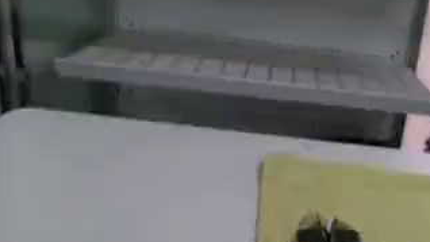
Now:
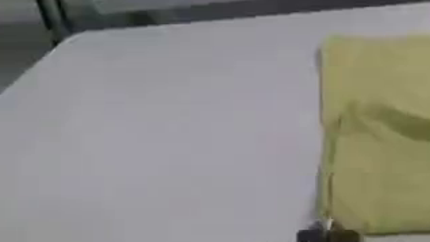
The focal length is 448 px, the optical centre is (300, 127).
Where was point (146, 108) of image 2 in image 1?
[65, 227]
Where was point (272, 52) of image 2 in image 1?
[220, 177]
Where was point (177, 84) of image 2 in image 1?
[109, 199]
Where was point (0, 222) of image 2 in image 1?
out of view
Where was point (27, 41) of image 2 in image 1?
out of view
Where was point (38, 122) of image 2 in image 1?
out of view
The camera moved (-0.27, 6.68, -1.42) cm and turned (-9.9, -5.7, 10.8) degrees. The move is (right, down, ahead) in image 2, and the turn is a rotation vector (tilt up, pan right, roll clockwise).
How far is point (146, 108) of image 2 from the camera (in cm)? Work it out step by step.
In image 1: (65, 227)
Lens distortion: small
Without the rotation = (65, 227) rotated by (9.9, 5.7, -10.8) degrees = (139, 181)
Shift in y = 181 - 108 = 73 px
Pixels from centre = 181 - 127 = 54 px
Depth = (focal length * move down - pixels from centre * move ahead) / shift = (448 * 6.68 - 54 * (-1.42)) / 73 = (2992.64 - (-76.68)) / 73 = 3069.32 / 73 = 42.0 cm
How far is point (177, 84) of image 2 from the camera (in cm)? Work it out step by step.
In image 1: (109, 199)
Lens distortion: small
Without the rotation = (109, 199) rotated by (9.9, 5.7, -10.8) degrees = (171, 149)
Shift in y = 149 - 84 = 65 px
Pixels from centre = 149 - 127 = 22 px
Depth = (focal length * move down - pixels from centre * move ahead) / shift = (448 * 6.68 - 22 * (-1.42)) / 65 = (2992.64 - (-31.24)) / 65 = 3023.88 / 65 = 46.5 cm
